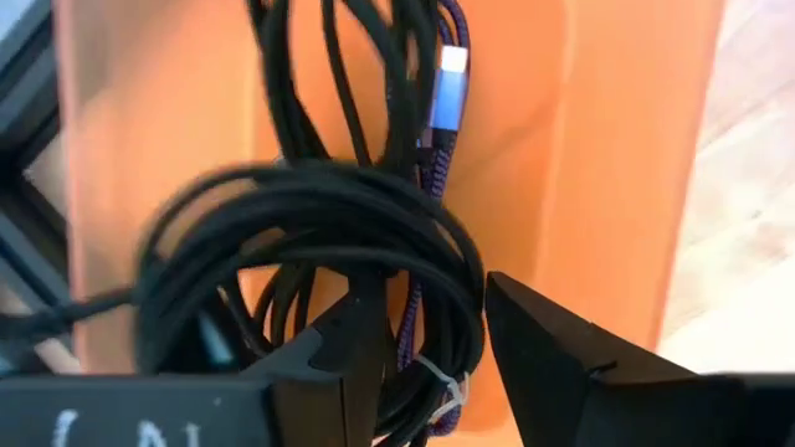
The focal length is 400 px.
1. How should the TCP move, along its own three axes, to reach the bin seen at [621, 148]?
right by 64 mm; up by 34 mm; forward by 38 mm
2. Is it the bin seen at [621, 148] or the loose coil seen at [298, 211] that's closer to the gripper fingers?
the loose coil
